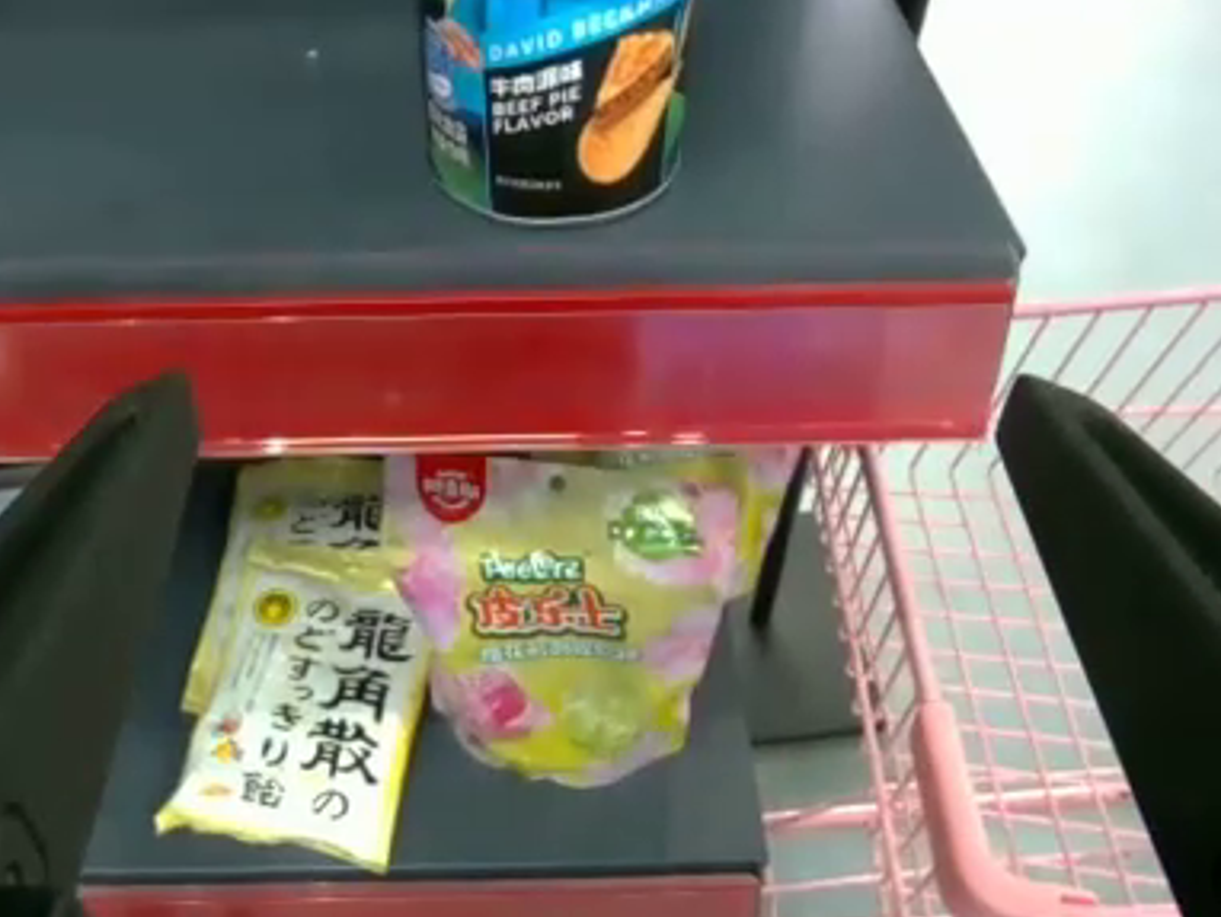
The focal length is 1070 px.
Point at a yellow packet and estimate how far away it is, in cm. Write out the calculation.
Location: (564, 560)
Edges: (418, 615), (715, 631)
Apparent size = sqrt((715 - 418)^2 + (631 - 615)^2) = 297 px
True size ≈ 14.9 cm
Depth = focal length * true size / apparent size = 1070 * 14.9 / 297 = 53.7 cm
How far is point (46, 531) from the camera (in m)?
0.095
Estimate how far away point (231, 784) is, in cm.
59.0
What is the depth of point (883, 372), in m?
0.263
